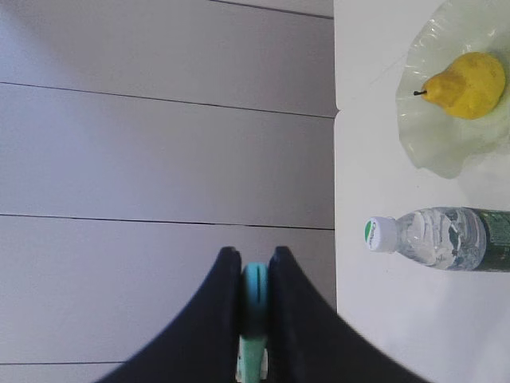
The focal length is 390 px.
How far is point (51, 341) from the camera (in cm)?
126.6
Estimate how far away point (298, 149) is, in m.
1.532
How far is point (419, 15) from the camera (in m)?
0.637
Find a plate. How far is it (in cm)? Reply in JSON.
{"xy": [434, 140], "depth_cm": 52.4}
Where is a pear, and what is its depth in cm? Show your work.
Position in the image: (465, 84)
Endpoints: (450, 65), (487, 113)
Size in pixels = sqrt((487 - 450)**2 + (113 - 65)**2) = 61 px
Real size ~ 7.0 cm
Distance from the camera = focal length * real size / size in pixels = 390 * 7.0 / 61 = 44.8 cm
